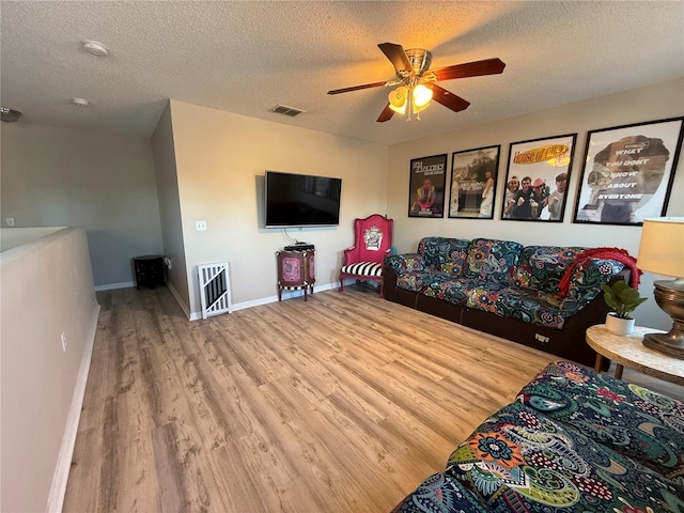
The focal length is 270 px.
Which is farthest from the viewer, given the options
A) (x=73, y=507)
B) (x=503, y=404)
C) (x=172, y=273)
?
(x=172, y=273)

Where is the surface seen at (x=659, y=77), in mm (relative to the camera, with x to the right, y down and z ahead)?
(2771, -1560, 2352)

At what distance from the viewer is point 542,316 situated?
253 centimetres

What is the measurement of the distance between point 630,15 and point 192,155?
12.2 ft

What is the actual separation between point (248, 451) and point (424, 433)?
1051mm

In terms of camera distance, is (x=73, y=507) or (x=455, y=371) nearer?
(x=73, y=507)

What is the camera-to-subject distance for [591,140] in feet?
9.25

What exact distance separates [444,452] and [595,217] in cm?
292

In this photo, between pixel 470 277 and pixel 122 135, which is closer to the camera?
pixel 470 277

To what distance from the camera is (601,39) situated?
183cm

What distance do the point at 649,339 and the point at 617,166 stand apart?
74.9 inches

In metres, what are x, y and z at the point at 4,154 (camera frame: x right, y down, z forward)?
(-4.50, -1.36, 3.60)

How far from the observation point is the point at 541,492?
0.83 metres

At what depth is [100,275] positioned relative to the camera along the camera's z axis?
444cm

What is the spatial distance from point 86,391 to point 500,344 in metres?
3.58

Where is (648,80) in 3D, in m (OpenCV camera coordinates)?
(2.74, -1.57, 2.42)

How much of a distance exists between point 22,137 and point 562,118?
6817mm

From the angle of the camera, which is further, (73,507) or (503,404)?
(503,404)

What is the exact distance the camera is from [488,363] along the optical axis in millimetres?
2385

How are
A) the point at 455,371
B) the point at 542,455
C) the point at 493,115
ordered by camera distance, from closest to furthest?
the point at 542,455, the point at 455,371, the point at 493,115

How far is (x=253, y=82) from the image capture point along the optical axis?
8.16 ft

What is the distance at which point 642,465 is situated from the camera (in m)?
0.97

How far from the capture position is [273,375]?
7.29 feet
